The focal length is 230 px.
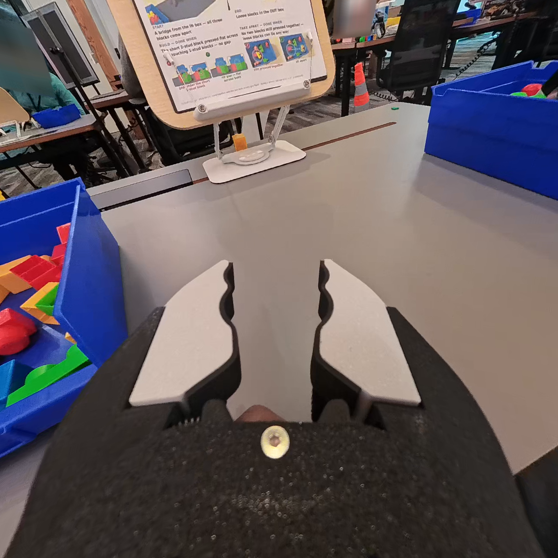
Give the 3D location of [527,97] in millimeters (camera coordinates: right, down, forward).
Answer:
(302, -221, 285)

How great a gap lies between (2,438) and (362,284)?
0.246 metres

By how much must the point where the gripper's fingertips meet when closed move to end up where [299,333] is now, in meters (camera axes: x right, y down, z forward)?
(0.021, 0.061, 0.079)

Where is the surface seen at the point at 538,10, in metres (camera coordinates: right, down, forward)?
(2.461, -2.538, 2.216)

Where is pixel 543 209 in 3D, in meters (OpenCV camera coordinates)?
(0.331, -0.087, 0.293)

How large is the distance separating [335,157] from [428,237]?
1.005ft

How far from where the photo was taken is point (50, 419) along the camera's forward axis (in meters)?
0.166

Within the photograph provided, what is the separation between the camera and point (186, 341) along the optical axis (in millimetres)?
77

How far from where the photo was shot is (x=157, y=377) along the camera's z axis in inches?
2.58

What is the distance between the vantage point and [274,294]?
0.261 meters

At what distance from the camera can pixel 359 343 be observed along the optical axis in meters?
0.076

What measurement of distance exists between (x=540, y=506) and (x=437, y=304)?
0.142 m

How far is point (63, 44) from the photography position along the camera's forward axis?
1.294 metres

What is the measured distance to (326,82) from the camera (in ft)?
1.444

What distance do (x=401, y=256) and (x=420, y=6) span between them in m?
2.875

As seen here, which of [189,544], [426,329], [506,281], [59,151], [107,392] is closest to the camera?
[189,544]

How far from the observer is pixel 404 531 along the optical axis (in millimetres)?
38

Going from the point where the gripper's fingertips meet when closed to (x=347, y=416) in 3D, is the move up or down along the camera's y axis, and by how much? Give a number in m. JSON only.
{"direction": "down", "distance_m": 0.043}

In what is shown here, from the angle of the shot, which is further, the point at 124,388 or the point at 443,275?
the point at 443,275

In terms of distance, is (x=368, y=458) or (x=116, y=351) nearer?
(x=368, y=458)

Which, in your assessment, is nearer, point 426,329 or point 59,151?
point 426,329

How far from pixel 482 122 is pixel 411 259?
0.262 meters

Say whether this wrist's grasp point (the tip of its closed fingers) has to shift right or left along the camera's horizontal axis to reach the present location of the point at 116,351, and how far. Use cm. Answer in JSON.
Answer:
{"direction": "left", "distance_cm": 5.0}

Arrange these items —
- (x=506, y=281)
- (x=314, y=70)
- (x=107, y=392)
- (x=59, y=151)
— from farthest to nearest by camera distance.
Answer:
(x=59, y=151) → (x=314, y=70) → (x=506, y=281) → (x=107, y=392)

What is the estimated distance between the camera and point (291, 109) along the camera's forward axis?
4129mm

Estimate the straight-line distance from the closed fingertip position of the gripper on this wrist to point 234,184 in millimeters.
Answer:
400

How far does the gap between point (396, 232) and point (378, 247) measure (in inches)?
1.55
